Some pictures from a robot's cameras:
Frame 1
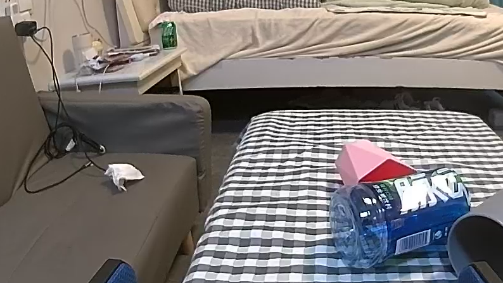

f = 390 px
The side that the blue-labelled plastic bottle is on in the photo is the right.
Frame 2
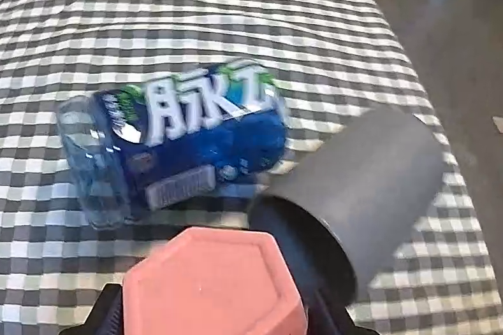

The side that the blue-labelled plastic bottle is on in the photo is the left.
